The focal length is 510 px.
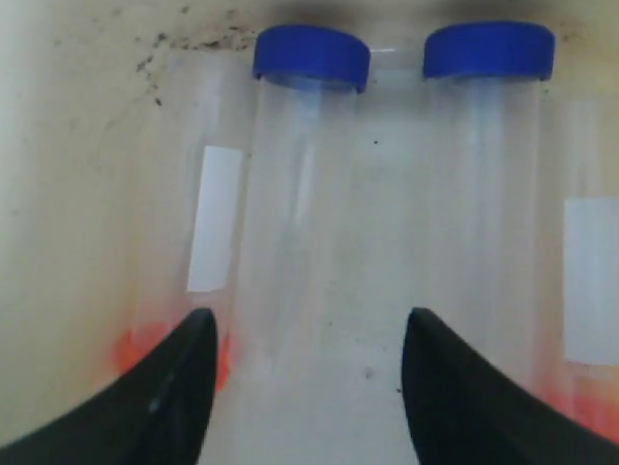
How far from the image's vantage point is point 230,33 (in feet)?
0.502

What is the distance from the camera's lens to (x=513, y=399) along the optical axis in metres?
0.081

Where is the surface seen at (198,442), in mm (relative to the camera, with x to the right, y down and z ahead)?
(-22, 41, 103)

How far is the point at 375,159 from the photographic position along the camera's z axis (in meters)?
0.158

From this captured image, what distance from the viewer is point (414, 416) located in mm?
110

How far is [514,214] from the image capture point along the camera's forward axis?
0.501 ft

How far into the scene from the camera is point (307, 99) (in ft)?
0.524

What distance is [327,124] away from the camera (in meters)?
0.160

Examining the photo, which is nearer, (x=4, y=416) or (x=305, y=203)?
(x=4, y=416)

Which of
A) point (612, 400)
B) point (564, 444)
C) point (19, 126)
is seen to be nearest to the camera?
point (564, 444)

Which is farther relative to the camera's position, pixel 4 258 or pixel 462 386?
pixel 4 258

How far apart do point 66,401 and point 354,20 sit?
0.138m

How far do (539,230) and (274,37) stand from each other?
9.5 centimetres

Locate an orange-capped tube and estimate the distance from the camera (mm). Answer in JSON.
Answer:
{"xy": [208, 221], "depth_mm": 159}

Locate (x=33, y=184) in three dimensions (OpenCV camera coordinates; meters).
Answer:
(-0.069, -0.012, 0.128)

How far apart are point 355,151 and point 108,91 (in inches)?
2.94

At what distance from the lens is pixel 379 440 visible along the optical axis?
0.168 meters

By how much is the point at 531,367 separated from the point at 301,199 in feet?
0.285
